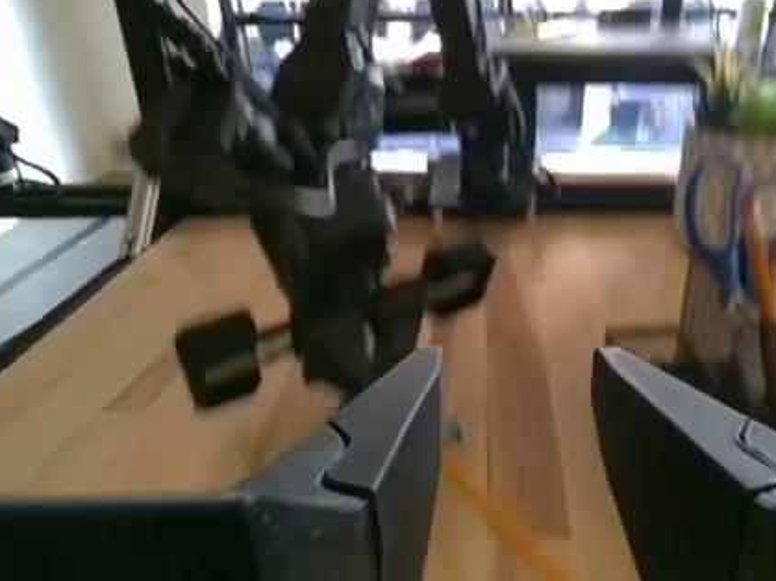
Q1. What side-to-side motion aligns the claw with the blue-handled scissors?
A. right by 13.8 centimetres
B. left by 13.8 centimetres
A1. A.

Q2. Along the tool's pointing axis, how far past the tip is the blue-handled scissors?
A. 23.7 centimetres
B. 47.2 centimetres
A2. A.

